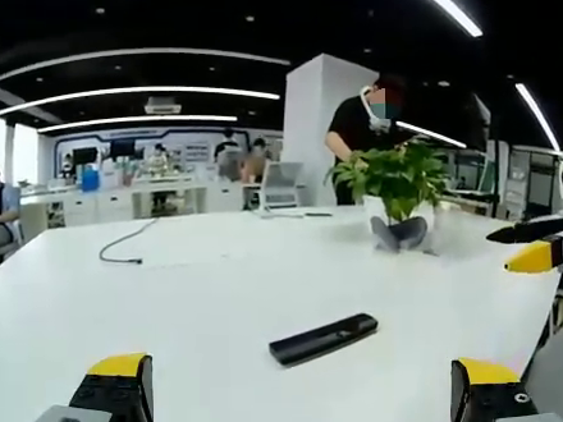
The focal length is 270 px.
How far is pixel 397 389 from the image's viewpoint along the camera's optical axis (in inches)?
8.50

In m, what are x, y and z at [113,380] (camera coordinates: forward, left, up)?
(0.072, 0.065, -0.061)

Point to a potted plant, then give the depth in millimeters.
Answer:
(394, 188), 728 millimeters

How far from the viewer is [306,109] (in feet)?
10.88

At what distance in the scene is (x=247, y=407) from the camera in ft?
0.67

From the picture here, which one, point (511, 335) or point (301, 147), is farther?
point (301, 147)

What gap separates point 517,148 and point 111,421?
242.79 inches

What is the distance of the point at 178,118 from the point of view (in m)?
5.10

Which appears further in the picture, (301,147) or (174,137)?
(174,137)

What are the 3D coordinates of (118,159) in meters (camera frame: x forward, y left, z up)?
(4.381, 3.091, 1.008)

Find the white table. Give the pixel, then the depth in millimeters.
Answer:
[202, 280], 488 millimeters

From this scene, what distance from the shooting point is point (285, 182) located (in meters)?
2.87

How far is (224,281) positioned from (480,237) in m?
0.92

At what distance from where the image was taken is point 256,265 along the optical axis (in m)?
0.57

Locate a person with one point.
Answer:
(366, 127)

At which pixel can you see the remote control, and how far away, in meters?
[324,338], 0.300 meters

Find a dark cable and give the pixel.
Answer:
(127,261)

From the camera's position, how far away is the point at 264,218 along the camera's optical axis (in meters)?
1.08

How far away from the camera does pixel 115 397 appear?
6.3 cm

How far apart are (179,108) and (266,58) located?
8.146 ft

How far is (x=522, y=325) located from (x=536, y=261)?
8.92 inches

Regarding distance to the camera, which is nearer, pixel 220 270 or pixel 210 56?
pixel 220 270
